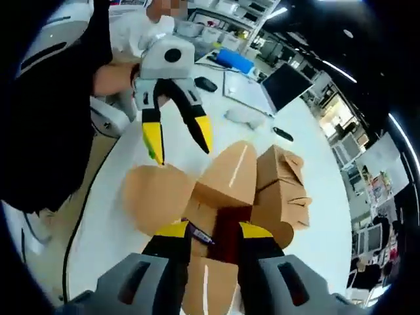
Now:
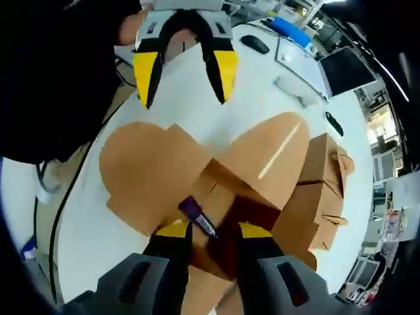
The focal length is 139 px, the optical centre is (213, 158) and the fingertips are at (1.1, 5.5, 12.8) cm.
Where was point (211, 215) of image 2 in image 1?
[204, 227]
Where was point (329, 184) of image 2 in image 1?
[285, 180]
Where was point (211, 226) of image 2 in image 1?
[207, 236]
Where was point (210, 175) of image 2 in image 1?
[196, 196]
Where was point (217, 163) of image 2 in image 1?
[200, 185]
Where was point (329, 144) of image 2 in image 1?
[277, 152]
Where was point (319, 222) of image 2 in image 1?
[287, 207]
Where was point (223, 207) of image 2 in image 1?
[210, 220]
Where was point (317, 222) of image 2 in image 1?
[285, 207]
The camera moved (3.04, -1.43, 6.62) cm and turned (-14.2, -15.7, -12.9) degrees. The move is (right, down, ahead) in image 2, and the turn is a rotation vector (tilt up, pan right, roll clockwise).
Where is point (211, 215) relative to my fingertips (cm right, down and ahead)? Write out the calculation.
Same point in image 1: (204, 227)
Lens distortion: too large to triangulate
Depth ≈ 19.5 cm
Right of the camera ≈ -0.2 cm
Down from the camera ≈ 8.5 cm
Offset = (right, down, depth) - fingertips = (-0.2, 8.5, 19.5) - (1.1, 5.5, 12.8) = (-1.3, 3.0, 6.7) cm
Between the fingers? no
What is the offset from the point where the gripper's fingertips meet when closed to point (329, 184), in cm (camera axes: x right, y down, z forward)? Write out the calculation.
Same point in image 1: (285, 180)
Lens distortion: too large to triangulate
Depth ≈ 15.9 cm
Right of the camera ≈ 18.6 cm
Down from the camera ≈ 4.2 cm
Offset = (right, down, depth) - fingertips = (18.6, 4.2, 15.9) - (1.1, 5.5, 12.8) = (17.5, -1.3, 3.1) cm
Between the fingers? no
